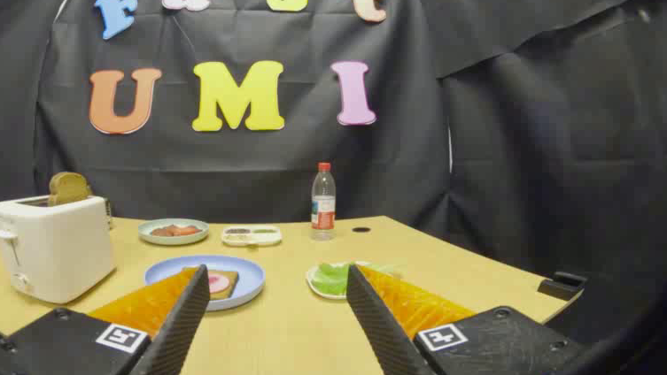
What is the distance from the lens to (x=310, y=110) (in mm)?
1074

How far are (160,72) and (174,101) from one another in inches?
6.50

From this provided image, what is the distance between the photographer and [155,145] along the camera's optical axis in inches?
36.26

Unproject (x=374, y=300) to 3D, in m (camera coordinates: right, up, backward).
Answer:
(0.020, -0.059, -0.119)

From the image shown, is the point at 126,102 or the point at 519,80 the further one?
the point at 126,102

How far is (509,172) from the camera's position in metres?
0.88

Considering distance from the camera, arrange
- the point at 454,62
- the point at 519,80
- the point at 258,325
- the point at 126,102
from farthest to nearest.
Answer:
the point at 454,62 > the point at 126,102 > the point at 519,80 > the point at 258,325

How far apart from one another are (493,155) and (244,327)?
0.99 metres

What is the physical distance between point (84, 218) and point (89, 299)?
15.3 centimetres

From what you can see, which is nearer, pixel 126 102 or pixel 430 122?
pixel 126 102

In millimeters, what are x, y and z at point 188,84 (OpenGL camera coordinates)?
(-563, 452, -939)

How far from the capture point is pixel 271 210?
1.07m

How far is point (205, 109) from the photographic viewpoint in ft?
3.20

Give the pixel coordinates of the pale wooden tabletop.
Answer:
(280, 359)

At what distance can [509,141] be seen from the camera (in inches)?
33.73

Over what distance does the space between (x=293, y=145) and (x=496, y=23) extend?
38.29 inches

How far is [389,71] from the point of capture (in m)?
1.11

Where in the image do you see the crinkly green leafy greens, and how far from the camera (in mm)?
[334,277], 475 mm

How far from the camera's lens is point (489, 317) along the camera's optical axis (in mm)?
81
